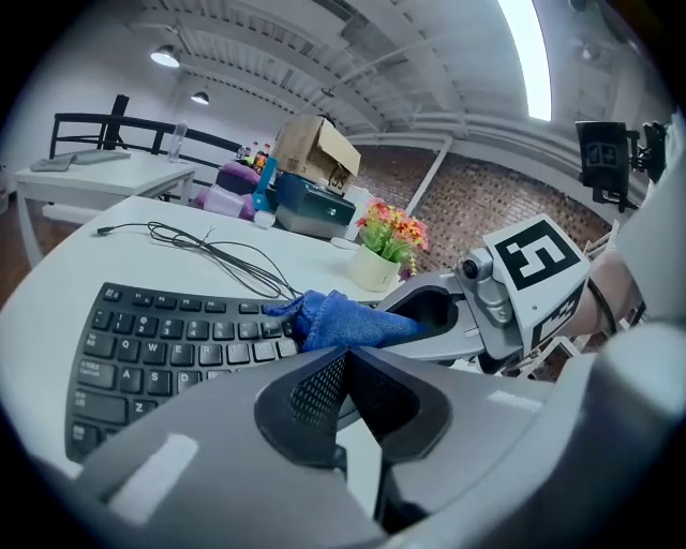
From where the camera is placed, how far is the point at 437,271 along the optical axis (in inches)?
6.37

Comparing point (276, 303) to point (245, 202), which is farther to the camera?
point (245, 202)

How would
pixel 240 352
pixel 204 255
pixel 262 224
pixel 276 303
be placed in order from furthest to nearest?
pixel 262 224 > pixel 204 255 > pixel 276 303 > pixel 240 352

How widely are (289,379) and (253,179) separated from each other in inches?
21.90

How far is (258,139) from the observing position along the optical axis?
3.495m

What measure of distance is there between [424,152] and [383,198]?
1074 millimetres

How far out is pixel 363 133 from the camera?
3314mm

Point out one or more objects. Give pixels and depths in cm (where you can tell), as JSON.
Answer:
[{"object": "cloth", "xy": [337, 322], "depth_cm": 12.1}, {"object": "keys", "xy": [159, 347]}]

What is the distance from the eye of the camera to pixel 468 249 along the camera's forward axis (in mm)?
1650

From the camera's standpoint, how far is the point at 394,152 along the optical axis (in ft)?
8.609

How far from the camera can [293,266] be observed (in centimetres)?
28.3

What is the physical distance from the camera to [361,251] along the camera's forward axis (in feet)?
1.158

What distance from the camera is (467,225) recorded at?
65.94 inches

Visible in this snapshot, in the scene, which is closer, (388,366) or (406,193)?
(388,366)

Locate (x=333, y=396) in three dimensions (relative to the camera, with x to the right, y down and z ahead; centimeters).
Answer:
(-0.7, 7.7, 8.4)

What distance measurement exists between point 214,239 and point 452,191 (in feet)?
8.303

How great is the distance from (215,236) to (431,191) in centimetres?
259.2

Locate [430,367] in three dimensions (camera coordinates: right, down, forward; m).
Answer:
(0.042, 0.047, 0.067)
